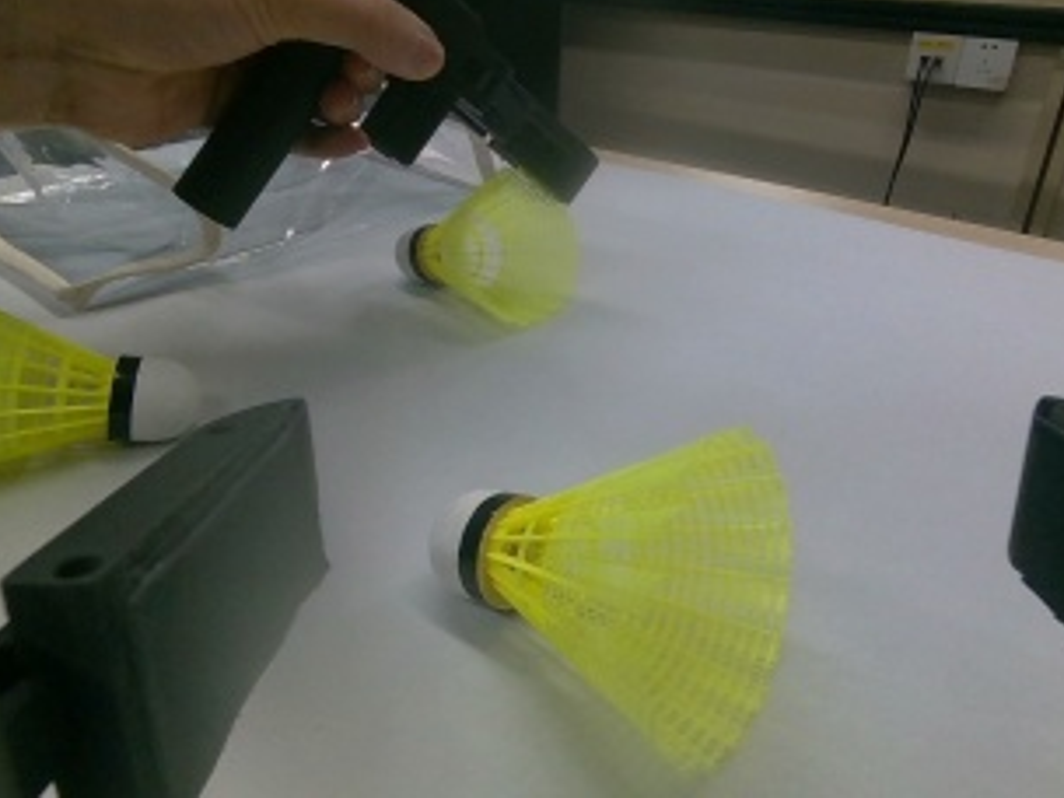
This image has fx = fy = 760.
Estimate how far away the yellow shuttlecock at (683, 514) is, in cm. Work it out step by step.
Actual size ≈ 5.7 cm
Edge pixels: (567, 660), (748, 433)
Size in the image = √((748 - 567)² + (660 - 433)²) = 290 px
Distance from the camera = focal length × actual size / size in the image = 760 × 5.7 / 290 = 14.9 cm
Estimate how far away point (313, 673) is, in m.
0.168
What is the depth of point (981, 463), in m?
0.239
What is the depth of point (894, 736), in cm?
15.6
